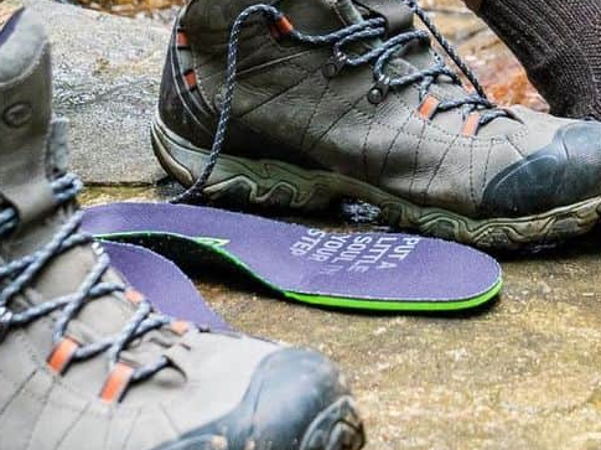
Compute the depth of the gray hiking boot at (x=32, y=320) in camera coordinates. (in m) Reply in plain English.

I'd say 1.02 m.

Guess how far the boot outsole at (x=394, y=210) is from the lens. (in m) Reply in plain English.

Depth: 1.32 m.

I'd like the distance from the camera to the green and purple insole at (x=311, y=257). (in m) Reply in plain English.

Close to 1.28 m.

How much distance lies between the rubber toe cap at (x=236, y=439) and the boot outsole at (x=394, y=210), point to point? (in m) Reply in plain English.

Somewhere around 0.37 m.

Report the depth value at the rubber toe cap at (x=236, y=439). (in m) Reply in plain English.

0.97 m or so.

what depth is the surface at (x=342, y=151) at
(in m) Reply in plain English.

It's about 1.32 m away.

